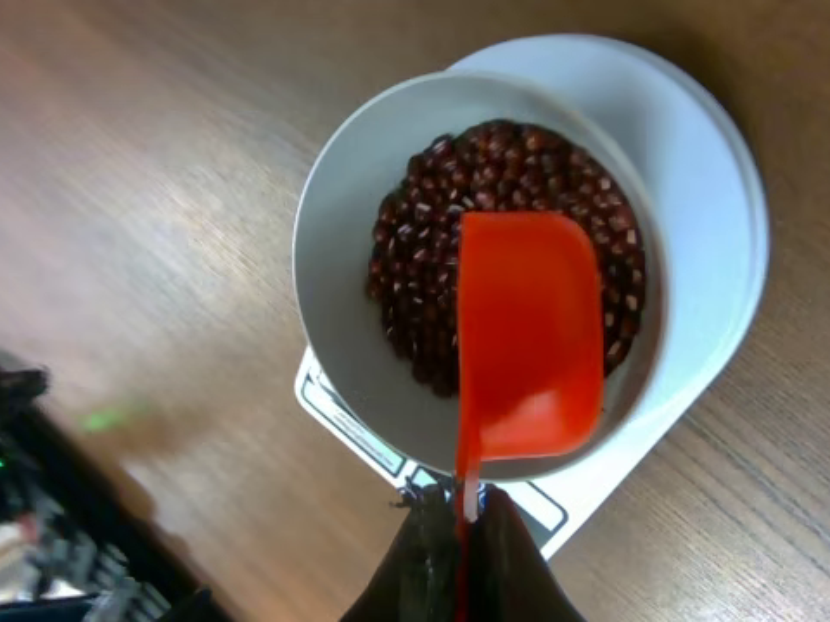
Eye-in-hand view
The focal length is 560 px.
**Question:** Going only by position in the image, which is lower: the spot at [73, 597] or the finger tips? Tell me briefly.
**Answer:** In the image, the spot at [73, 597] appears lower than the finger tips.

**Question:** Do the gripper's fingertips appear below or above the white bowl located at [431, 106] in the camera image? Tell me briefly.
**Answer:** In the camera image, the gripper's fingertips are below the white bowl located at [431, 106].

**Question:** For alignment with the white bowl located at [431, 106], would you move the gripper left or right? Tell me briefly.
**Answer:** I'd say left.

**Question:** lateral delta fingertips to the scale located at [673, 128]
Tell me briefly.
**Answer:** 6.0 cm right to line up with the scale.

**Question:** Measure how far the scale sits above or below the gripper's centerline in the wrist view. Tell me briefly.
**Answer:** Looks like 5.1 cm up.

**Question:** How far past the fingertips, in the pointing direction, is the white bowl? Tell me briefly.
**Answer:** 10.6 cm in the pointing direction.

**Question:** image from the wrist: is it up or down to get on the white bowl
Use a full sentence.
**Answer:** It has to go up to point at the white bowl.

